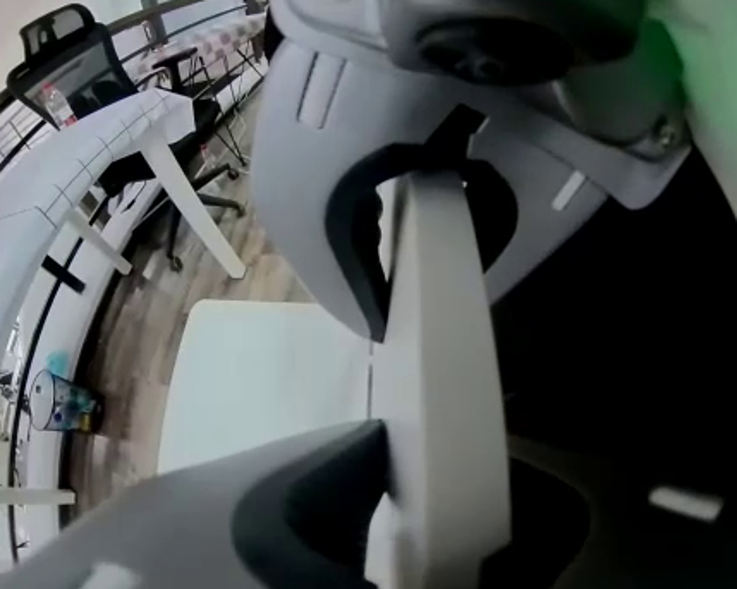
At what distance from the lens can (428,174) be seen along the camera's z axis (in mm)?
74

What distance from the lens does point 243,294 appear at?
98.5cm

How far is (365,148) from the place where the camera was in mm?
67

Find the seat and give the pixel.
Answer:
(267, 380)

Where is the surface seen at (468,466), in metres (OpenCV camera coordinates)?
(0.019, 0.034, 0.042)

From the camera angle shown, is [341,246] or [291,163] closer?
[291,163]

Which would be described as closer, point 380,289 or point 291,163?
point 291,163

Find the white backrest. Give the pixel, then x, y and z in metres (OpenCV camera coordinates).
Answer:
(435, 316), at (0.016, 0.005, 0.059)

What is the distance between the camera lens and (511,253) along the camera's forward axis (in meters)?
0.09

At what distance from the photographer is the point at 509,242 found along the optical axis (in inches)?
3.47

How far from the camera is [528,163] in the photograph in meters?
0.07

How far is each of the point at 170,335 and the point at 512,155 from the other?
1.21 m

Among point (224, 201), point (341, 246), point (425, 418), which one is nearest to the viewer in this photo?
point (425, 418)

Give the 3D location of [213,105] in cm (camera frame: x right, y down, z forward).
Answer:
(-66.3, -78.0, 86.9)

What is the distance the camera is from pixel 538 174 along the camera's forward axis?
2.67 inches

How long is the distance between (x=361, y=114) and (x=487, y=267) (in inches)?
2.87

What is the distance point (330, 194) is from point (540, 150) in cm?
6.6

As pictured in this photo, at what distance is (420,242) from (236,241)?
1.23 meters

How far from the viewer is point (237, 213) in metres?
1.19
